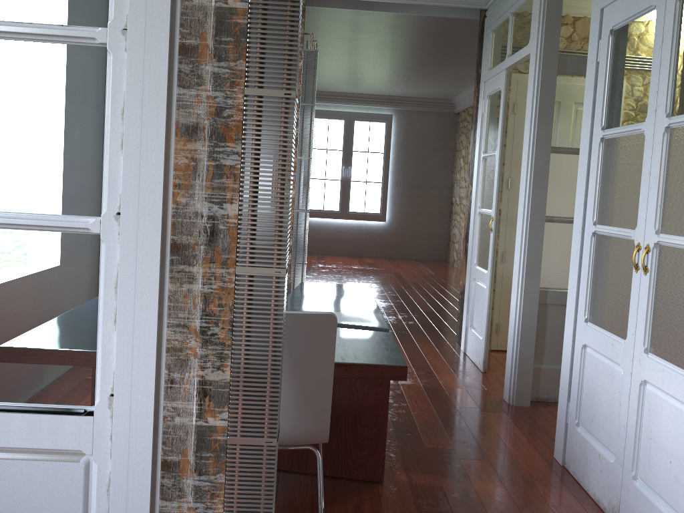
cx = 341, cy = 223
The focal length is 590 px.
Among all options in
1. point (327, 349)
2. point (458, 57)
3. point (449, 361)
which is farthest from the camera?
point (458, 57)

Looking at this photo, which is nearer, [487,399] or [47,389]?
[47,389]

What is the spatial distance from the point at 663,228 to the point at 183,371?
70.4 inches

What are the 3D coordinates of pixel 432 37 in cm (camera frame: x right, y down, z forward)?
(100, -206, 655)

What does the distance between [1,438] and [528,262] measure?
9.70 feet

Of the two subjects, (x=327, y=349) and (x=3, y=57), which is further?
(x=327, y=349)

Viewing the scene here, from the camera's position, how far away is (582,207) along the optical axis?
9.22ft

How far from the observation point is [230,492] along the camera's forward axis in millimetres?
1364

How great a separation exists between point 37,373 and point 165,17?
34.5 inches

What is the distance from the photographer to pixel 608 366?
2524 mm

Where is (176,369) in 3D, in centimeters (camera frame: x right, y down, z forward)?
(-38, 34, 137)

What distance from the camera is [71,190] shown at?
137cm

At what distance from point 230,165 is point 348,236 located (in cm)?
977

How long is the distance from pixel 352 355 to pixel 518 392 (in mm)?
1865

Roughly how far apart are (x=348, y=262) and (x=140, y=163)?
881 centimetres

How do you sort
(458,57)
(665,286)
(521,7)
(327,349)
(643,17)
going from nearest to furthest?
(327,349) < (665,286) < (643,17) < (521,7) < (458,57)

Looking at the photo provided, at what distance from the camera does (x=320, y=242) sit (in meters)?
11.1

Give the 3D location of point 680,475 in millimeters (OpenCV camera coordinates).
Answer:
(1144, 850, 1996)

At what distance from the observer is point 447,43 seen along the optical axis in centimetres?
677

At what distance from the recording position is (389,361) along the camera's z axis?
7.11 ft

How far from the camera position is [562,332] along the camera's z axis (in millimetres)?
3761

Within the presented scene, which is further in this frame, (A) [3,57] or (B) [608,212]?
(B) [608,212]

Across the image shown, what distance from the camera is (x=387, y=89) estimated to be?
10.1 m
